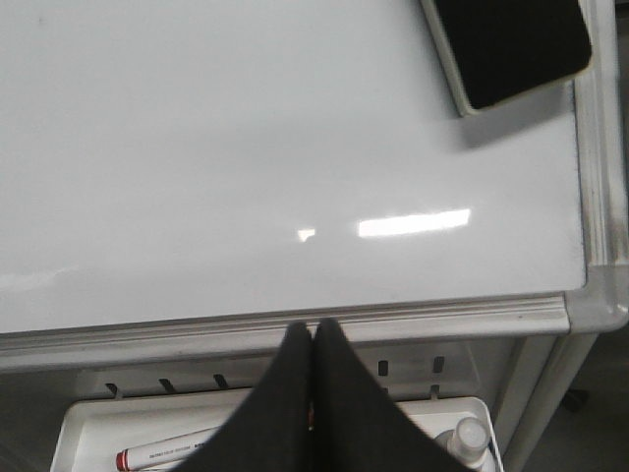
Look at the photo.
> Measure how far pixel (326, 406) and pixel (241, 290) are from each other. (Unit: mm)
Roughly 163 mm.
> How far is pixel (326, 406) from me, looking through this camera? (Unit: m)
0.082 m.
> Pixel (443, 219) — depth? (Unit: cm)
23.3 cm.
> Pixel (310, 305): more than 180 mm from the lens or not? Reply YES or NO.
YES
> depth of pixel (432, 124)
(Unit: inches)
It's about 9.1 in away.
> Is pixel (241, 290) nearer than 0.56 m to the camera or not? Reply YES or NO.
YES
